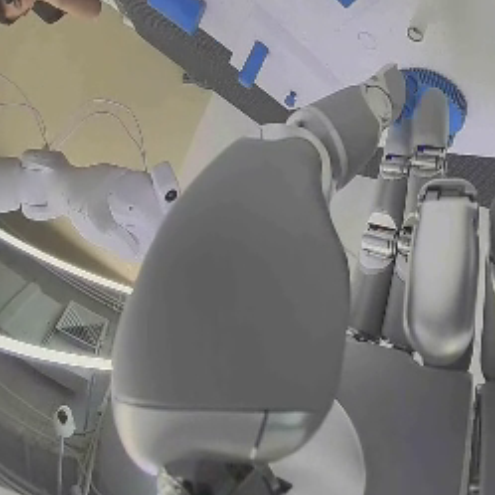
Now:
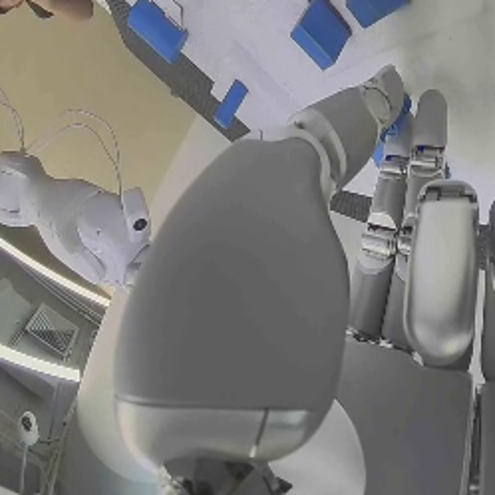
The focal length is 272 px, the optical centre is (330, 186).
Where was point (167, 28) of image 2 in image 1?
[187, 1]
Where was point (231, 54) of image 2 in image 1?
[252, 16]
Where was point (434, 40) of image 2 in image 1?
out of view
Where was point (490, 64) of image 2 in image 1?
out of view
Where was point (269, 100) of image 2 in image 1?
[289, 57]
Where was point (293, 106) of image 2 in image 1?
[314, 60]
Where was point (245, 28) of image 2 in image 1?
out of view
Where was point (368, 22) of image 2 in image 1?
out of view
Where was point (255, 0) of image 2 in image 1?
out of view
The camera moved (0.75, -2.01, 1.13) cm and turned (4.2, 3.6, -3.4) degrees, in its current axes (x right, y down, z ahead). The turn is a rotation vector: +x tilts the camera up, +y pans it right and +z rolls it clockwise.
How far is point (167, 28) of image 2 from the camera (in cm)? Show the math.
In image 1: (187, 1)
Lens distortion: too large to triangulate
Estimated depth ≈ 22.8 cm
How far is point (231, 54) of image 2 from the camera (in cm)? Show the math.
In image 1: (252, 16)
Lens distortion: too large to triangulate
Estimated depth ≈ 20.7 cm
